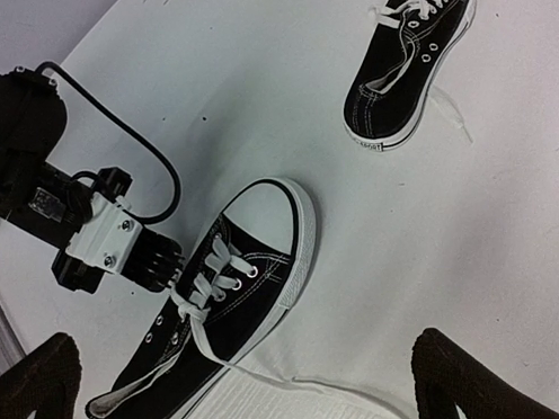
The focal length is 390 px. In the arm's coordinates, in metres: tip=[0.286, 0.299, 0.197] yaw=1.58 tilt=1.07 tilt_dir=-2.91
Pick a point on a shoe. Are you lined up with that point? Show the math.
Shoe: at (428, 12)
Spot straight below the gripper: (354, 365)
Error right in the picture ≈ 0.125 m
Error up in the picture ≈ 0.286 m
Picture right, in the arm's axes = (cos(yaw), sin(yaw)) = (cos(1.58), sin(1.58)) = (-0.009, 1.000)
Picture up, in the arm's axes = (-sin(yaw), cos(yaw)) = (-1.000, -0.009)
Move = error right · picture right + error up · picture up = 0.125 · (-0.009, 1.000) + 0.286 · (-1.000, -0.009) = (-0.287, 0.122) m
New position = tip + move = (0.286, 0.299) + (-0.287, 0.122) = (-0.001, 0.421) m
Length of the move = √((-0.287)² + 0.122²) = 0.312 m
Lined up (within 0.02 m)? 0.312 ≥ 0.02, so no
